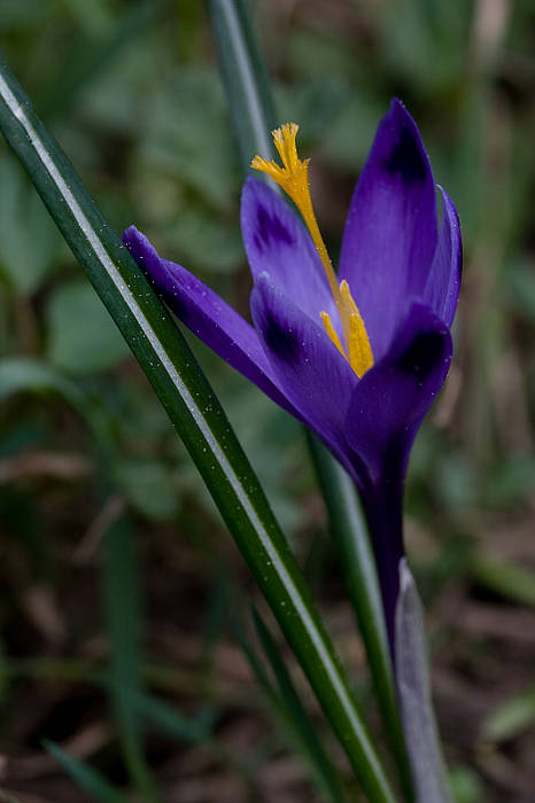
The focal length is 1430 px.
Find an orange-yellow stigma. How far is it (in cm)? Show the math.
Position in the image: (305, 208)
Edge pixels: (276, 130), (363, 375)
Size in the image = sqrt((363 - 276)^2 + (375 - 130)^2) = 260 px
Actual size: about 2.7 cm
Distance = focal length * actual size / size in the image = 1430 * 2.7 / 260 = 14.9 cm
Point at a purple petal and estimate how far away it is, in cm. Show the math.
Position in the image: (394, 433)
Edge pixels: (392, 646), (415, 304)
Size in the image = sqrt((415 - 392)^2 + (646 - 304)^2) = 343 px
Actual size: about 3.4 cm
Distance = focal length * actual size / size in the image = 1430 * 3.4 / 343 = 14.2 cm
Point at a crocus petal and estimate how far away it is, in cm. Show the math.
Position in the image: (390, 228)
Edge pixels: (377, 359), (402, 104)
Size in the image = sqrt((402 - 377)^2 + (359 - 104)^2) = 256 px
Actual size: about 2.8 cm
Distance = focal length * actual size / size in the image = 1430 * 2.8 / 256 = 15.6 cm
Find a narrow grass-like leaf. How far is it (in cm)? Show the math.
Position in the image: (361, 592)
Edge pixels: (316, 437), (409, 798)
Size in the image = sqrt((409 - 316)^2 + (798 - 437)^2) = 373 px
Actual size: about 4.3 cm
Distance = focal length * actual size / size in the image = 1430 * 4.3 / 373 = 16.5 cm
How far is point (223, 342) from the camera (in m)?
0.140
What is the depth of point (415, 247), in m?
0.153
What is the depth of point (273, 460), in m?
0.216
